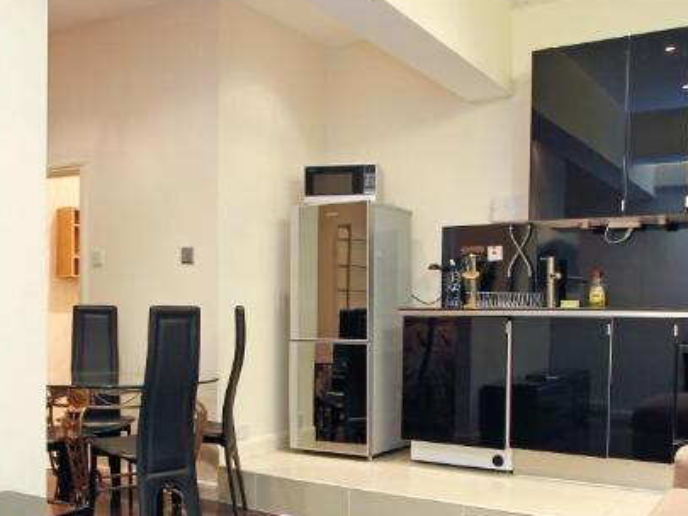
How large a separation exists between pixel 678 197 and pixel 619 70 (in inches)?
31.8

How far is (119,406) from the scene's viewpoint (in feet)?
14.7

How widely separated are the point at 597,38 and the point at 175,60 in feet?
8.98

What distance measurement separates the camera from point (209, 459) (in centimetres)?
485

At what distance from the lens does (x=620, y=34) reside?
5.16 meters

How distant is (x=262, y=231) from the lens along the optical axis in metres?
5.39

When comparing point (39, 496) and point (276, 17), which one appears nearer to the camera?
point (39, 496)

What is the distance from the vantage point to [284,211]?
5.66 meters

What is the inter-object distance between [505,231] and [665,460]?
1825 mm

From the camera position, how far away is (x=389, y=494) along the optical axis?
3.96m

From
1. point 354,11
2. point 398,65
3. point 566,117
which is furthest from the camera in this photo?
point 398,65

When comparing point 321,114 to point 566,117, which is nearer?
point 566,117

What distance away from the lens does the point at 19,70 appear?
2975mm

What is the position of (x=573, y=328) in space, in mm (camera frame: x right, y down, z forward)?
(1285, 410, 4456)

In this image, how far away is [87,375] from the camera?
13.9 ft

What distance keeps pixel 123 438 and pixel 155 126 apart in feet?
7.40

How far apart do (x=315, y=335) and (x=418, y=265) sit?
0.97m

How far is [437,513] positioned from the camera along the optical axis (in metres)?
3.79

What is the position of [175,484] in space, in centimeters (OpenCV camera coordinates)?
(-78, 106, 352)

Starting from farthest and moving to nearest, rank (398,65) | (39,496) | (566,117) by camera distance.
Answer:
1. (398,65)
2. (566,117)
3. (39,496)

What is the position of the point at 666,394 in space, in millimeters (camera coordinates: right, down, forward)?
(1701, 735, 4172)

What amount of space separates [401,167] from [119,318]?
230 cm

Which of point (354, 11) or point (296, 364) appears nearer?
point (354, 11)
